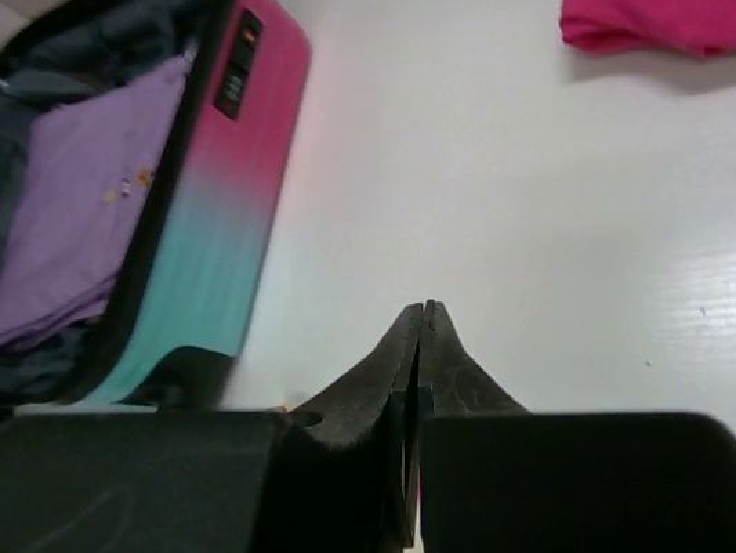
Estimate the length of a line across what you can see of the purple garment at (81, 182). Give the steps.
Physical size ≈ 27.6 cm
Opposite edges: (23, 349), (114, 90)
Size in the image = √((114 - 23)² + (349 - 90)²) = 275 px
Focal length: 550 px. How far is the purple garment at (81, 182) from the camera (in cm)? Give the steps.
Distance from the camera = focal length × physical size / size in the image = 550 × 27.6 / 275 = 55.2 cm
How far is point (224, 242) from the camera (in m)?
0.414
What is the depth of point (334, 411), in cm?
7.8
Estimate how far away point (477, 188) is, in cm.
37.7
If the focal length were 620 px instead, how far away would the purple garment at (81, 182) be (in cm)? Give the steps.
Distance from the camera = focal length × physical size / size in the image = 620 × 27.6 / 275 = 62.2 cm
